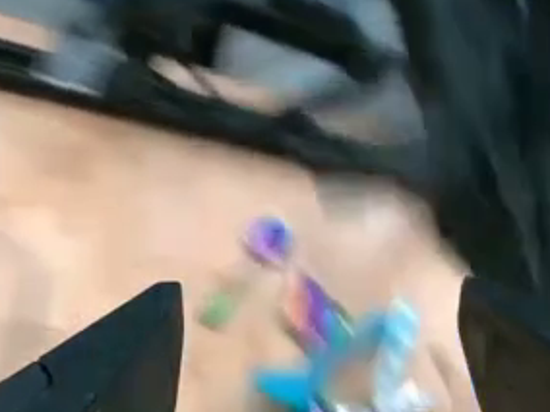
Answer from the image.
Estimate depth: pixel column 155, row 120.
62.4cm
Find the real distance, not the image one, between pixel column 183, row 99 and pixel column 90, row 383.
59.8cm
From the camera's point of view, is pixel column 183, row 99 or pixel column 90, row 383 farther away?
pixel column 183, row 99
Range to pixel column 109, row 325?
8.6cm
